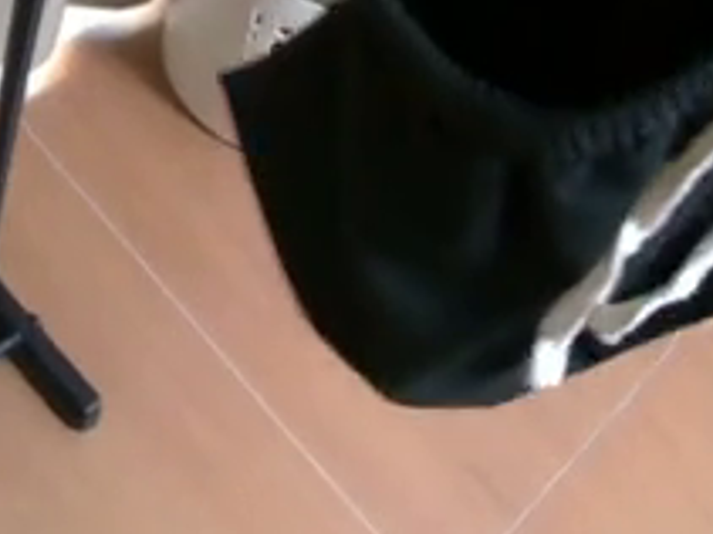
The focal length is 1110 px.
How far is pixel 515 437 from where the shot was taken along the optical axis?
1369 millimetres

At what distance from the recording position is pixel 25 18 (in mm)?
819

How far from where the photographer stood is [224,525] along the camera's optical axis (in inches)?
46.43

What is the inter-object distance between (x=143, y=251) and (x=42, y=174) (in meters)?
0.158

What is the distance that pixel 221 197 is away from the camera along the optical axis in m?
1.394

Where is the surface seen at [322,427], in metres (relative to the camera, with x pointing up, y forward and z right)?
(-0.183, 1.282, -0.042)

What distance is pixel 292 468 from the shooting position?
1240 mm

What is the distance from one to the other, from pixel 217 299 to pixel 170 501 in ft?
0.844

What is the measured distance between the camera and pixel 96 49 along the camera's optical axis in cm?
144.3

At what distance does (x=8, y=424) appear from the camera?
3.763 ft

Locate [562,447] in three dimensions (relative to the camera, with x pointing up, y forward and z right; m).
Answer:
(-0.221, 1.385, 0.252)

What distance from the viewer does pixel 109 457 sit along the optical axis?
1168mm

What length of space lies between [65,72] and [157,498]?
0.578 meters

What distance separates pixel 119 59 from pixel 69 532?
64.2 centimetres

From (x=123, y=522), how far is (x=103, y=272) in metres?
0.298

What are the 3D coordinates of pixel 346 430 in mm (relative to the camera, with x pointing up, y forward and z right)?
(-188, 1290, -15)

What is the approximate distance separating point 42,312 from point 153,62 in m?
0.416

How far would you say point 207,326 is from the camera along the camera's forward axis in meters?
1.293
